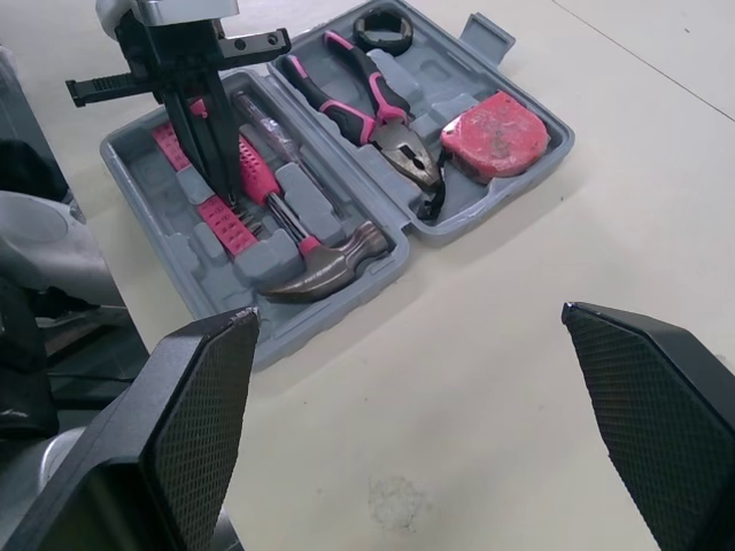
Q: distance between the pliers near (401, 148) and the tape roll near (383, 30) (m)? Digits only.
0.126
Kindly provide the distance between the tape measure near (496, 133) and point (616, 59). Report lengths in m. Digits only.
0.147
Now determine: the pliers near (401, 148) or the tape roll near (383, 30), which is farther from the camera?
tape roll
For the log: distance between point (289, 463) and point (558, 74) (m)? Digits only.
0.325
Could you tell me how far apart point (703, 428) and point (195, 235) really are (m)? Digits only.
0.263
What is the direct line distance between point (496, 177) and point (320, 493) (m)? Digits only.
0.200
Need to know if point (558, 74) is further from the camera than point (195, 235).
Yes
